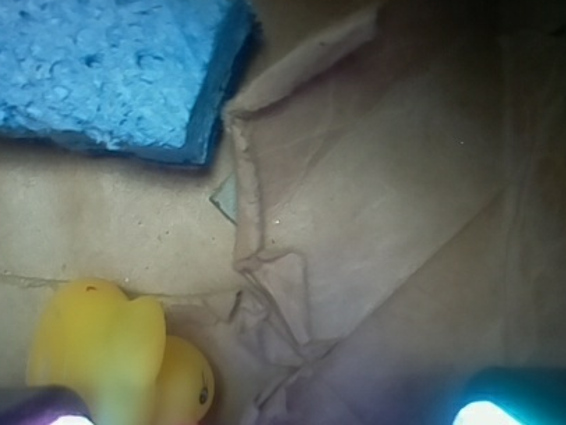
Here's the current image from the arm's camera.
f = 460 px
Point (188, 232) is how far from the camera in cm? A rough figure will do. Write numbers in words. nine centimetres
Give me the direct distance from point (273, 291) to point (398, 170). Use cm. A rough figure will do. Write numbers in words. three centimetres
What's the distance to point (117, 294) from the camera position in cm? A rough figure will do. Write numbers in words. eight centimetres
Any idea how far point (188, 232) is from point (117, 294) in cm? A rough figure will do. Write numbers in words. two centimetres
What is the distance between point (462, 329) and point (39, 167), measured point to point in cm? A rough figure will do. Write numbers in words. nine centimetres
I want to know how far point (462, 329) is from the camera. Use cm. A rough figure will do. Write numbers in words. nine centimetres
